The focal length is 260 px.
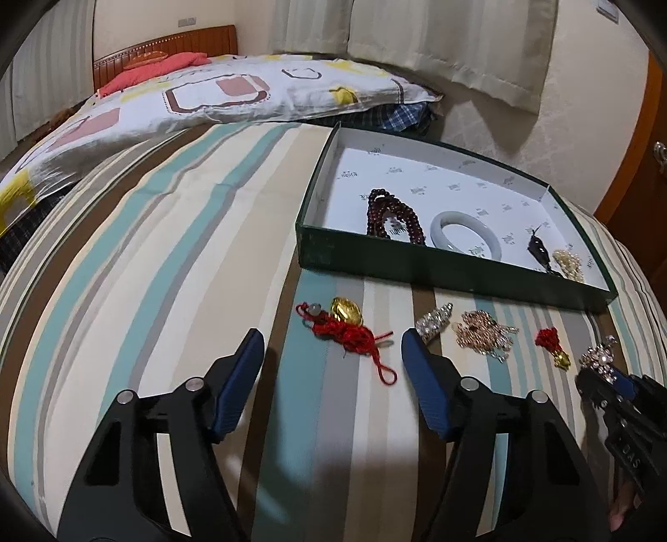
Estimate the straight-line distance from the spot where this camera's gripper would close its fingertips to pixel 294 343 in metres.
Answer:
0.021

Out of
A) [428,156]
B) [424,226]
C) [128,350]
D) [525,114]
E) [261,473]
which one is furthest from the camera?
[525,114]

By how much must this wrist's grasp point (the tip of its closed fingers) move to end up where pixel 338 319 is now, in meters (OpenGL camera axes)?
(0.003, 0.008, -0.006)

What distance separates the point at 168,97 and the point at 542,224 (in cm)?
76.2

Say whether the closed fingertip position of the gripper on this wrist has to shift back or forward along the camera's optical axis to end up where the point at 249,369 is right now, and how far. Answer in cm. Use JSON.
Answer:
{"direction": "back", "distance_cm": 3.8}

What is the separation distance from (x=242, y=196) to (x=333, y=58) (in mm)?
1221

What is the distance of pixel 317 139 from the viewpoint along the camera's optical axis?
0.311 m

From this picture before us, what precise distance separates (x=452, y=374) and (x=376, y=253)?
0.085 metres

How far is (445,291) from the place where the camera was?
0.164 m

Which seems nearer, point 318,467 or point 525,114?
point 318,467

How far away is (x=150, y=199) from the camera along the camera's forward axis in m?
0.201

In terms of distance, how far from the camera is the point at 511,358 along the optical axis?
13.3 cm

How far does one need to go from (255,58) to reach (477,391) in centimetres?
163.4

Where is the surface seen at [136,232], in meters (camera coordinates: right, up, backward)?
(-0.169, 0.032, -0.171)

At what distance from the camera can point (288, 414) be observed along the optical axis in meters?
0.106

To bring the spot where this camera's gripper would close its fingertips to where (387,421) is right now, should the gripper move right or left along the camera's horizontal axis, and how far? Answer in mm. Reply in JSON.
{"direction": "right", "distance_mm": 26}

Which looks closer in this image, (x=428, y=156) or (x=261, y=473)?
(x=261, y=473)

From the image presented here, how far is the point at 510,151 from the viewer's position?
26.68 inches

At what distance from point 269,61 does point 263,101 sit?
2.250 ft

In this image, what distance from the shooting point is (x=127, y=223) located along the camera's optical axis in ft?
0.584

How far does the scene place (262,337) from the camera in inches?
4.39

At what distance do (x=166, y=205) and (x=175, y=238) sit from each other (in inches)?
2.12

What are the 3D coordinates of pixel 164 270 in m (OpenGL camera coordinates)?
(-0.118, -0.001, -0.151)

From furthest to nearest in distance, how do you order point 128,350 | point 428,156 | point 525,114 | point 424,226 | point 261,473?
point 525,114, point 428,156, point 424,226, point 128,350, point 261,473

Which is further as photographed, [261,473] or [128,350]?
[128,350]

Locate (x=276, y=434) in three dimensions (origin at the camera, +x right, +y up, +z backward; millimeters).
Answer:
(-26, -76, -99)

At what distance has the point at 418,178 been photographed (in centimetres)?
26.6
